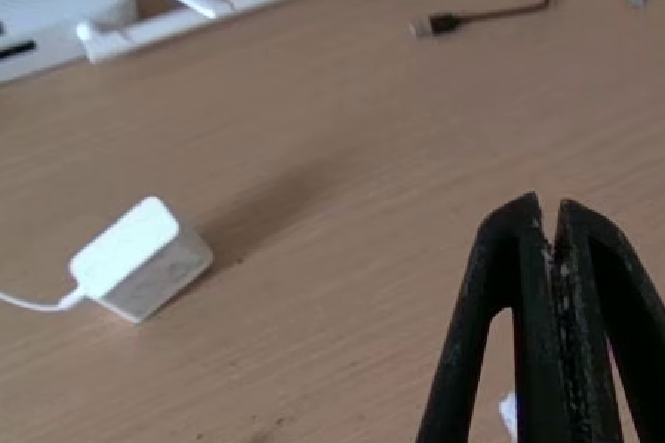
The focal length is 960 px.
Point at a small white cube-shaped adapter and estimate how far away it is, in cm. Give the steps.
Pixel: (144, 261)
Endpoints: (94, 300), (183, 227)
Size in pixels = √((183 − 94)² + (300 − 227)²) = 115 px
Real size ≈ 5.5 cm
Depth = focal length × real size ÷ size in pixels = 960 × 5.5 ÷ 115 = 45.9 cm
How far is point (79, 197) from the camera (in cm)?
52.9
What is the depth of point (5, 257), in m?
0.506
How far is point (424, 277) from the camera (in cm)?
52.4
